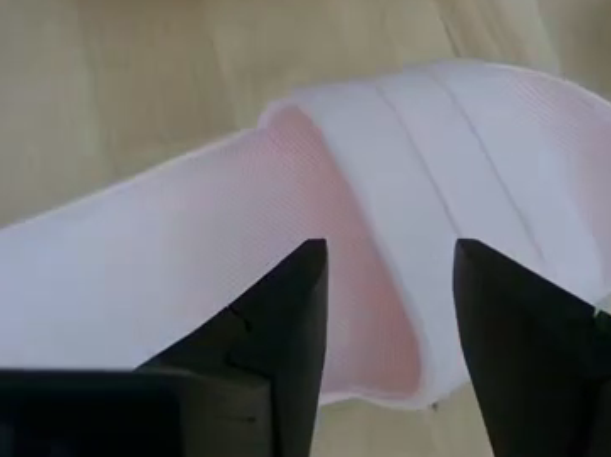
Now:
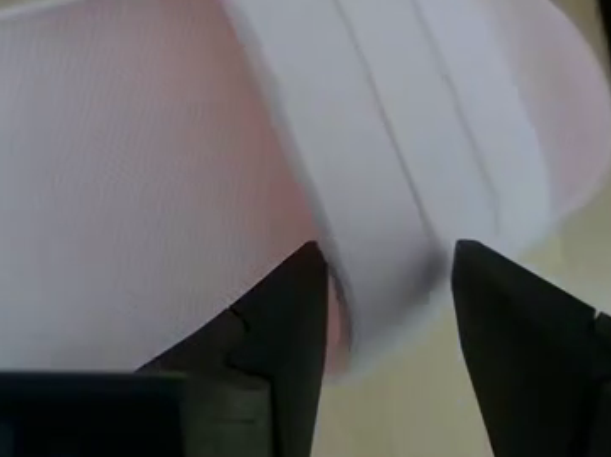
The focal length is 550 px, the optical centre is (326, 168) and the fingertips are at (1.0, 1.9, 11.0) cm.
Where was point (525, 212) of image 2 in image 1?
[577, 278]
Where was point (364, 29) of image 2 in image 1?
[427, 143]
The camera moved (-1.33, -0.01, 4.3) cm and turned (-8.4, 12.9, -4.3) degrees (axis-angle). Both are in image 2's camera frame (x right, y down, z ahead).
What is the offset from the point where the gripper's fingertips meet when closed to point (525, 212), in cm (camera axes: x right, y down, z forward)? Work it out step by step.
Same point in image 1: (577, 278)
Lens distortion: small
With the camera's turn undone = (577, 278) rotated by (8.4, -12.9, 4.3) degrees = (431, 203)
Shift in x = 431 - 525 = -94 px
Pixels from centre = 431 - 326 = 105 px
Depth = (focal length · move right - pixels from centre · move ahead) / shift = (550 · (-1.33) - 105 · 4.3) / (-94) = (-731.5 - 451.5) / (-94) = -1183 / (-94) = 12.6 cm
Right of the camera = (x - centre x) · depth / focal length = (525 - 326) · 12.6 / 550 = 4.6 cm
Down from the camera = (y - centre y) · depth / focal length = (212 - 168) · 12.6 / 550 = 1.0 cm
Offset = (right, down, depth) - fingertips = (4.6, 1.0, 12.6) - (1.0, 1.9, 11.0) = (3.6, -0.9, 1.6) cm
Between the fingers? no
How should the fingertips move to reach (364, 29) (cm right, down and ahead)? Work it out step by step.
Same point in image 1: (427, 143)
Lens distortion: small
With the camera's turn undone = (427, 143) rotated by (8.4, -12.9, 4.3) degrees = (307, 65)
Shift in x = 307 - 364 = -57 px
Pixels from centre = 307 - 326 = -19 px
Depth = (focal length · move right - pixels from centre · move ahead) / shift = (550 · (-1.33) - (-19) · 4.3) / (-57) = (-731.5 - (-81.7)) / (-57) = -649.8 / (-57) = 11.4 cm
Right of the camera = (x - centre x) · depth / focal length = (364 - 326) · 11.4 / 550 = 0.8 cm
Down from the camera = (y - centre y) · depth / focal length = (29 - 168) · 11.4 / 550 = -2.9 cm
Offset = (right, down, depth) - fingertips = (0.8, -2.9, 11.4) - (1.0, 1.9, 11.0) = (-0.2, -4.8, 0.4) cm
Between the fingers? no
